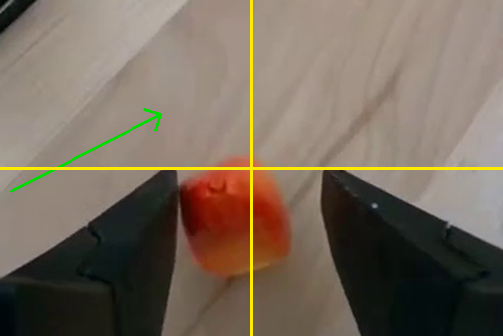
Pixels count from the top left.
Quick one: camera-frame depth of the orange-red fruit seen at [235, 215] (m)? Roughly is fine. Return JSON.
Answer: {"result_m": 0.10}
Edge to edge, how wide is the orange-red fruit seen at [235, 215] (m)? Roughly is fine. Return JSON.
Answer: {"result_m": 0.02}
